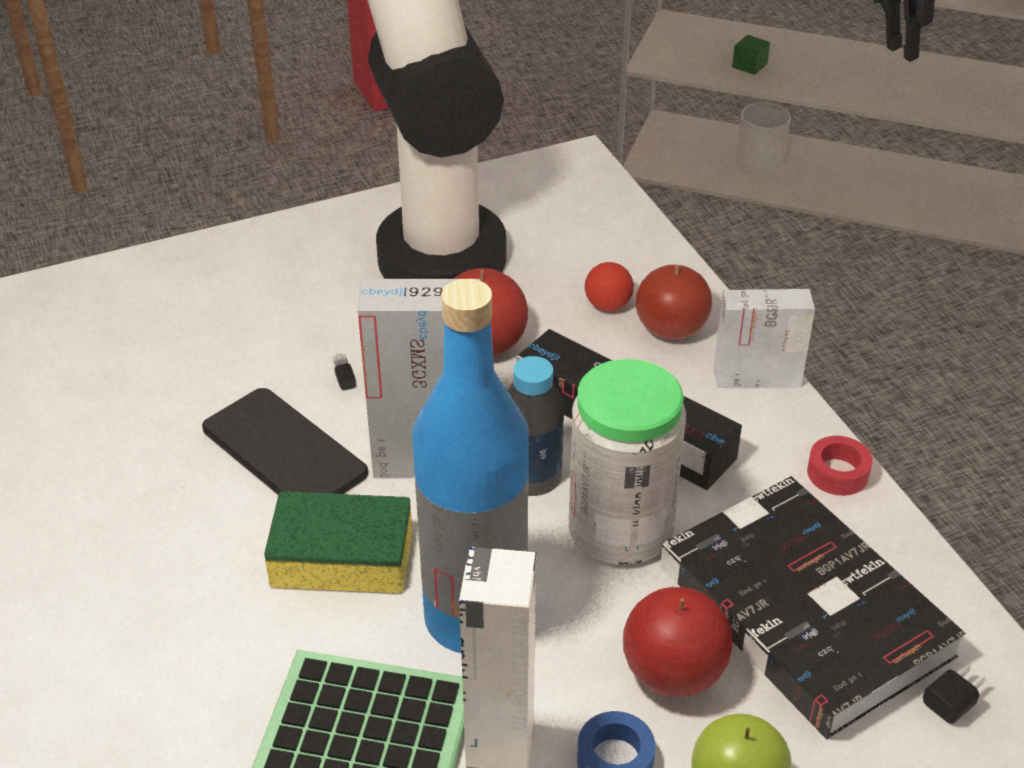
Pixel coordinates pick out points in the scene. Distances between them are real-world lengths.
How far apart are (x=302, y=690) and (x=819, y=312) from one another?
164.4 cm

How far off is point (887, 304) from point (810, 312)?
1.35 meters

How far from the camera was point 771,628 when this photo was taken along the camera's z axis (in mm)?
1033

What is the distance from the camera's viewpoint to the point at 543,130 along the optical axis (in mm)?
2891

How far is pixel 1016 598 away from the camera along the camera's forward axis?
201.5cm

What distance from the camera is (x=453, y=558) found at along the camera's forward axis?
3.219 ft

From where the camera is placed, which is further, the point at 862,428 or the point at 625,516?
the point at 862,428

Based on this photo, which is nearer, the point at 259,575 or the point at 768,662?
the point at 768,662

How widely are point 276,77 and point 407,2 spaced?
195.0cm

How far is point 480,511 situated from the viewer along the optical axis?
94.8 cm

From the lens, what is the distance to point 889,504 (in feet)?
3.80

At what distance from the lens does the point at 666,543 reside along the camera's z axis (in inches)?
42.98

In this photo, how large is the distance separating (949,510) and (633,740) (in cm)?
127.9

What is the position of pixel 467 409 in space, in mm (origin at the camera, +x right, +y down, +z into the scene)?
(-28, 16, 910)

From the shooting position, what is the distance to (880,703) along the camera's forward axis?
1017 millimetres

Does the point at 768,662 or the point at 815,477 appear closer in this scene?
the point at 768,662

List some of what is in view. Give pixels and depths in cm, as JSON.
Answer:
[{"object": "charger", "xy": [952, 695], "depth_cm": 100.0}, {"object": "plug", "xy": [344, 372], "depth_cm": 125.6}]

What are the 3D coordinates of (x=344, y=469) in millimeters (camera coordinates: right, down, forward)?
(-135, 69, 1175)
